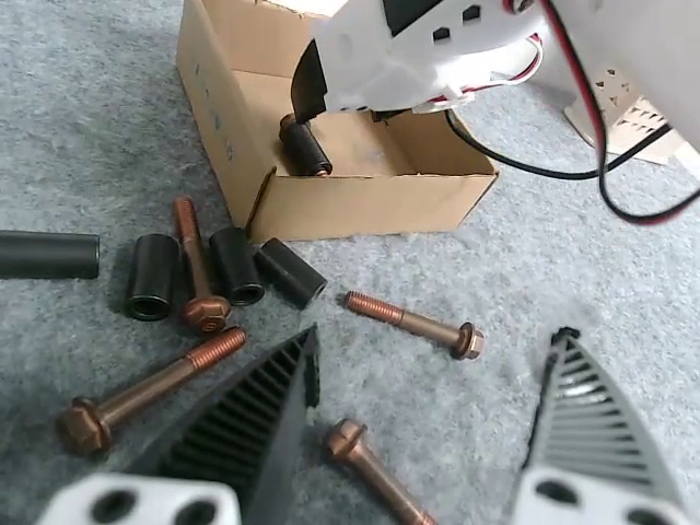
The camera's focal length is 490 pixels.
Question: Distance between the longer black sleeve at (43,253) and the box at (350,208) please
I need it in millimeters.
Answer: 138 millimetres

Question: Distance between pixel (602,253) and pixel (279,139) please
I need it in millimeters.
Answer: 270 millimetres

Question: Distance between pixel (580,248) and pixel (291,23) please
I need it in millimeters.
Answer: 270 millimetres

